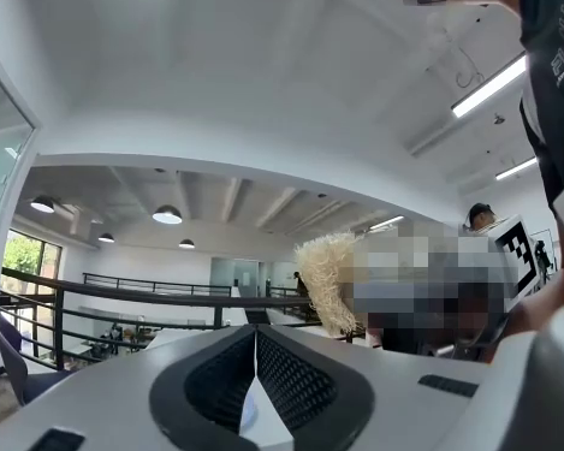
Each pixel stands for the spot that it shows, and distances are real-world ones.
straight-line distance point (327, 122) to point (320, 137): 0.42 m
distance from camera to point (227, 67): 2.09 m
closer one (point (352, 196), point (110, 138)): Point (110, 138)
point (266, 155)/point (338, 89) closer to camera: Point (266, 155)
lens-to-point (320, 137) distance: 2.27 m
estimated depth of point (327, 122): 2.44 m
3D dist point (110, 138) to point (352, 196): 2.85 m
